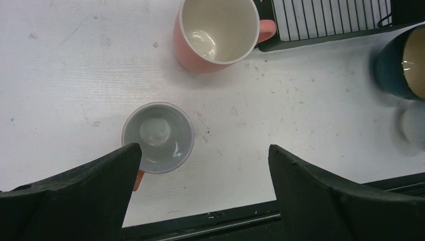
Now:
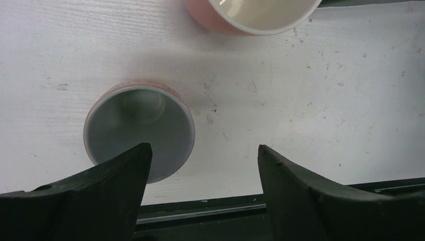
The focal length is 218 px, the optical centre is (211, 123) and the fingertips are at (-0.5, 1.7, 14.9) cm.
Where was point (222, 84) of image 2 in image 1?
[210, 111]
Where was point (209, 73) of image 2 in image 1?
[200, 104]
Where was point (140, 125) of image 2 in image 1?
[152, 148]
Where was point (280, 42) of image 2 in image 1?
[248, 77]
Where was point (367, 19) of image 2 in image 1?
[306, 56]
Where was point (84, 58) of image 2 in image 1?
[111, 103]
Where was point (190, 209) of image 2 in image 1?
[199, 228]
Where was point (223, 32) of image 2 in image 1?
[205, 70]
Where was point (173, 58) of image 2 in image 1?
[173, 96]
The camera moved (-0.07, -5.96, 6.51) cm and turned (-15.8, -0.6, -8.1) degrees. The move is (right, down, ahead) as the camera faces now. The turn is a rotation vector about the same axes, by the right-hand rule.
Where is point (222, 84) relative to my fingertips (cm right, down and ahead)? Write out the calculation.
Match in image 1: (210, 111)
Lens distortion: small
Corrected for the turn = (210, 111) rotated by (15.8, 0.6, 8.1) degrees = (219, 49)
Disparity in y = 49 - 84 = -35 px
Pixels from centre = 49 - 123 = -74 px
Depth = (focal length × move down - pixels from centre × move ahead) / disparity = (218 × (-5.96) - (-74) × 6.51) / (-35) = (-1299.28 - (-481.74)) / (-35) = -817.54 / (-35) = 23.4 cm
Right of the camera = (x - centre x) × depth / focal length = (222 - 211) × 23.4 / 218 = 1.2 cm
Down from the camera = (y - centre y) × depth / focal length = (84 - 123) × 23.4 / 218 = -4.2 cm
Offset = (right, down, depth) - fingertips = (1.2, -4.2, 23.4) - (-0.5, 1.7, 14.9) = (1.7, -5.9, 8.5) cm
Would closing now pinch that exact spot? no
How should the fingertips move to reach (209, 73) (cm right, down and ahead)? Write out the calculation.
Match in image 1: (200, 104)
Lens distortion: small
Corrected for the turn = (200, 104) rotated by (15.8, 0.6, 8.1) degrees = (209, 39)
Disparity in y = 39 - 73 = -34 px
Pixels from centre = 39 - 123 = -84 px
Depth = (focal length × move down - pixels from centre × move ahead) / disparity = (218 × (-5.96) - (-84) × 6.51) / (-34) = (-1299.28 - (-546.84)) / (-34) = -752.44 / (-34) = 22.1 cm
Right of the camera = (x - centre x) × depth / focal length = (209 - 211) × 22.1 / 218 = -0.2 cm
Down from the camera = (y - centre y) × depth / focal length = (73 - 123) × 22.1 / 218 = -5.1 cm
Offset = (right, down, depth) - fingertips = (-0.2, -5.1, 22.1) - (-0.5, 1.7, 14.9) = (0.3, -6.8, 7.2) cm
Would closing now pinch that exact spot? no
